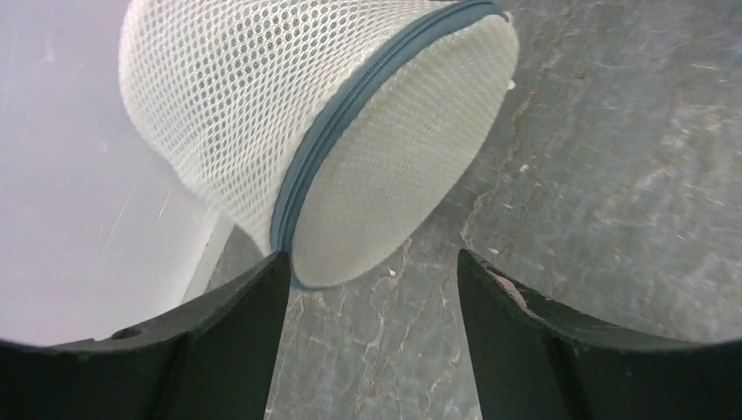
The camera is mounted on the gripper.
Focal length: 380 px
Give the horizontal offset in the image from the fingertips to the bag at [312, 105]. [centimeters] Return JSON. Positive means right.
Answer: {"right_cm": -2.0}
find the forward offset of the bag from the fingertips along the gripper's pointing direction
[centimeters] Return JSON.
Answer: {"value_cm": 3.2}
